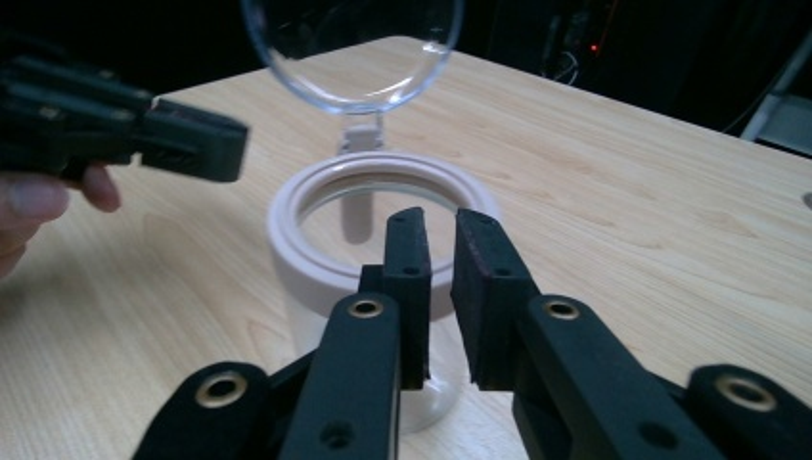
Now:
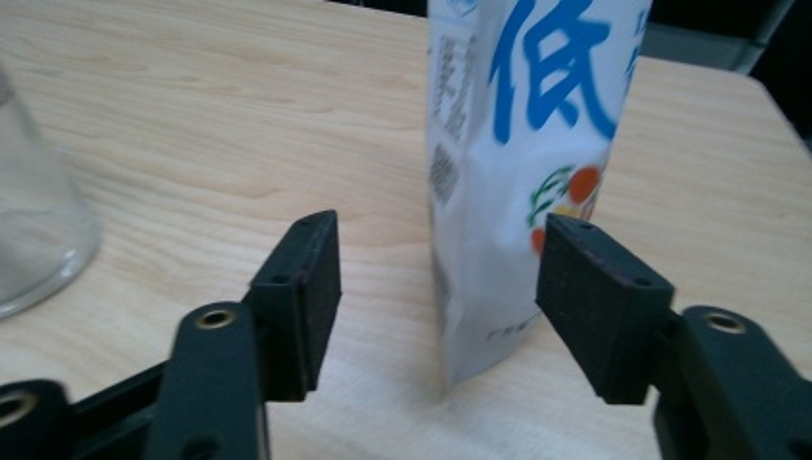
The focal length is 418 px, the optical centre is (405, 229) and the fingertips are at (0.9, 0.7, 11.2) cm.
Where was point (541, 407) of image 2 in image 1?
out of view
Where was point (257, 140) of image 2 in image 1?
[587, 270]
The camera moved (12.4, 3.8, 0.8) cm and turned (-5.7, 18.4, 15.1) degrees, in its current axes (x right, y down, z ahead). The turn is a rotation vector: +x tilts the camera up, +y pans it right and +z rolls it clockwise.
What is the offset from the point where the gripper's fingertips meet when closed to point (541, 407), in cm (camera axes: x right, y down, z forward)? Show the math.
Match in image 1: out of view, so can't triangulate
Depth ≈ 15.8 cm
Right of the camera = (x - centre x) × depth / focal length = (541 - 405) × 15.8 / 418 = 5.1 cm
Down from the camera = (y - centre y) × depth / focal length = (407 - 229) × 15.8 / 418 = 6.7 cm
From the fingertips = (right, down, depth) - fingertips = (5.1, 6.7, 15.8) - (0.9, 0.7, 11.2) = (4.2, 6.0, 4.6) cm
Between the fingers? no
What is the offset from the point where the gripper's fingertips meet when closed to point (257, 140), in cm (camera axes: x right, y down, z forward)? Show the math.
Match in image 1: (587, 270)
Lens distortion: small
Without the rotation = (587, 270) rotated by (5.7, -18.4, -15.1) degrees = (442, 199)
Disparity in x = 442 - 257 = 185 px
Pixels from centre = 442 - 405 = 37 px
Depth = (focal length × move right - pixels from centre × move ahead) / disparity = (418 × 12.4 - 37 × 0.8) / 185 = (5183.2 - 29.6) / 185 = 5153.6 / 185 = 27.9 cm
Right of the camera = (x - centre x) × depth / focal length = (257 - 405) × 27.9 / 418 = -9.9 cm
Down from the camera = (y - centre y) × depth / focal length = (140 - 229) × 27.9 / 418 = -5.9 cm
From the fingertips = (right, down, depth) - fingertips = (-9.9, -5.9, 27.9) - (0.9, 0.7, 11.2) = (-10.8, -6.6, 16.7) cm
Between the fingers? no
